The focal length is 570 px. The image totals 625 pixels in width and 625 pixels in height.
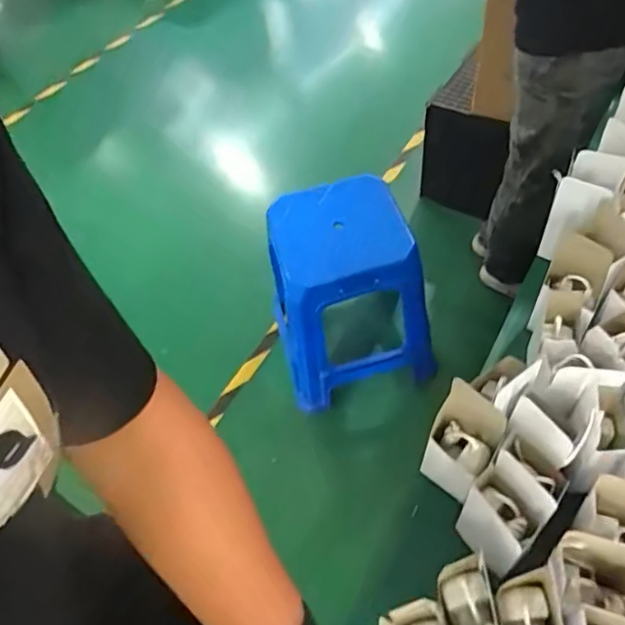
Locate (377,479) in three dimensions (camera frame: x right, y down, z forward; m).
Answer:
(0.188, 0.472, 1.609)

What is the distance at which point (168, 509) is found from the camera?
397mm

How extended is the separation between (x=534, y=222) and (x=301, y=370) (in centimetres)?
68.0

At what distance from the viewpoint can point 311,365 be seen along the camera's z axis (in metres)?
1.388

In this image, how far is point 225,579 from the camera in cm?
39.3

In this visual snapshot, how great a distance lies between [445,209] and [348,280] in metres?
0.889

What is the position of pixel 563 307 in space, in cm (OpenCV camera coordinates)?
(29.0, -0.6, 63.6)

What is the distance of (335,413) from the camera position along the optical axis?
164.1 centimetres

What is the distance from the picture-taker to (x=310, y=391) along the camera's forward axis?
1.461m

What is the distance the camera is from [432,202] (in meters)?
2.018

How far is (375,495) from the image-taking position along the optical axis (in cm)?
160.8

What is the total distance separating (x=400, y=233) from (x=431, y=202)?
84.3 cm

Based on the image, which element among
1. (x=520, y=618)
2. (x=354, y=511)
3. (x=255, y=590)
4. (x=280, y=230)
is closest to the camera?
(x=255, y=590)

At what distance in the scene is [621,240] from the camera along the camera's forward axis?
0.644 m

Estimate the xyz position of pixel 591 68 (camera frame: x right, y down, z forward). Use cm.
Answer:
(50.0, -43.6, 97.1)

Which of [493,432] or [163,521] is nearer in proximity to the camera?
[163,521]

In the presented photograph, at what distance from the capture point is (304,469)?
1.731 metres

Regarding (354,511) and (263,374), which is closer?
(354,511)

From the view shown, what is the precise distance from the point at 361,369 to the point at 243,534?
3.549 feet

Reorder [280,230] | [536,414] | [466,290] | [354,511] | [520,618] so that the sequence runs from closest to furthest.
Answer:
[520,618]
[536,414]
[280,230]
[354,511]
[466,290]

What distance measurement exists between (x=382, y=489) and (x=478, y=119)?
110.3 cm

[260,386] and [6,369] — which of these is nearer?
[6,369]

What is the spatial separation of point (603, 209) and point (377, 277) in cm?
56.8
